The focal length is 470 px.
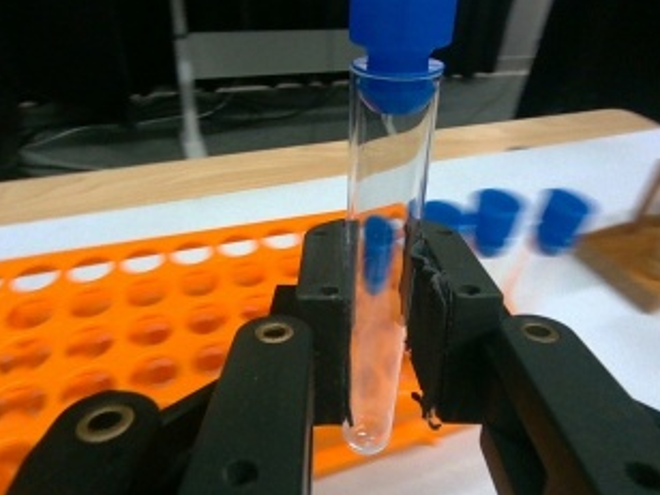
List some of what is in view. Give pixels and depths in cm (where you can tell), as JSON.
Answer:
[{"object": "clear test tube", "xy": [391, 189]}, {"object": "orange rack", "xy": [73, 331], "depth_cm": 18.7}]

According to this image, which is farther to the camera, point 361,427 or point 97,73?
point 97,73

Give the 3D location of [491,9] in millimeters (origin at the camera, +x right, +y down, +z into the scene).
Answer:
(826, -1215, 2348)

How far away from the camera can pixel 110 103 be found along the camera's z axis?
1.517 m

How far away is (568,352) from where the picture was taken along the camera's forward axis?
66 mm

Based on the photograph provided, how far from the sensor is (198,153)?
5.367 ft

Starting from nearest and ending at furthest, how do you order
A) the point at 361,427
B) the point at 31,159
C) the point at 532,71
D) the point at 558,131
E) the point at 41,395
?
the point at 361,427, the point at 41,395, the point at 558,131, the point at 532,71, the point at 31,159

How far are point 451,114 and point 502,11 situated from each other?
724 mm

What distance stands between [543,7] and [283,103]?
1.584 m

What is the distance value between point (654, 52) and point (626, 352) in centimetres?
114.8

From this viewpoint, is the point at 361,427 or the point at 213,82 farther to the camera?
the point at 213,82

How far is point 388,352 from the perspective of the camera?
89mm

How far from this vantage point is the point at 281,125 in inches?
75.89

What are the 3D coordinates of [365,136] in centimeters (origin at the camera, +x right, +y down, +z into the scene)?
(0.5, -1.6, 6.6)

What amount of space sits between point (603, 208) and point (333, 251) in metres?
0.374

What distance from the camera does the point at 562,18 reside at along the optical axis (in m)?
1.298

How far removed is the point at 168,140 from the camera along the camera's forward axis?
1776 millimetres

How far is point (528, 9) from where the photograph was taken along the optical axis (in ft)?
8.128
